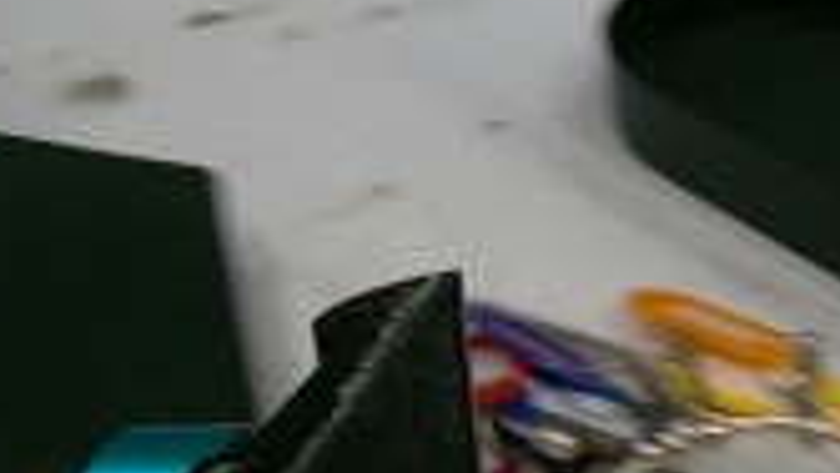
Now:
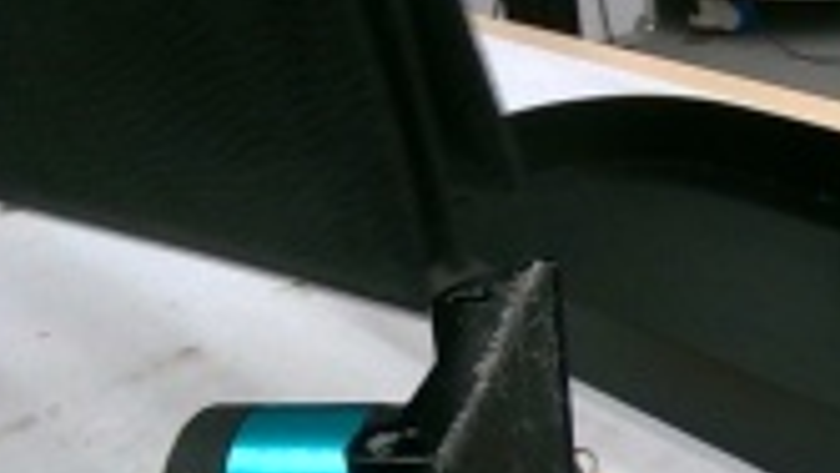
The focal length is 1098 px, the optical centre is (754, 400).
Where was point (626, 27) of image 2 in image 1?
out of view
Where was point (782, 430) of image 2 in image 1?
out of view
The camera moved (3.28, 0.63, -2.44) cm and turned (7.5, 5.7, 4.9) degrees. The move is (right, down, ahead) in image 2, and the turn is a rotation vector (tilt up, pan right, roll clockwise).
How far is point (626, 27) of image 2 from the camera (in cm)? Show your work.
Match in image 1: out of view, so can't triangulate
Depth ≈ 245.7 cm
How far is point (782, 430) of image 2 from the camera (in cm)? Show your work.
Match in image 1: out of view, so can't triangulate
Depth ≈ 28.4 cm
